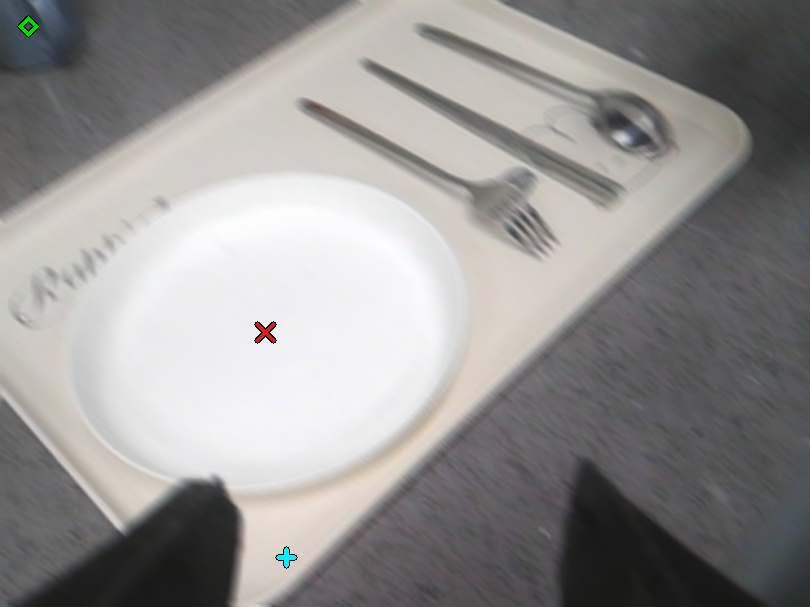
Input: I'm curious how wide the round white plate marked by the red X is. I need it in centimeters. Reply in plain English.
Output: Approximately 18.1 cm.
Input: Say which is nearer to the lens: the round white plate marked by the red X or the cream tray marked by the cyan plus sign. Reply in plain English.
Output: The cream tray is the nearer one.
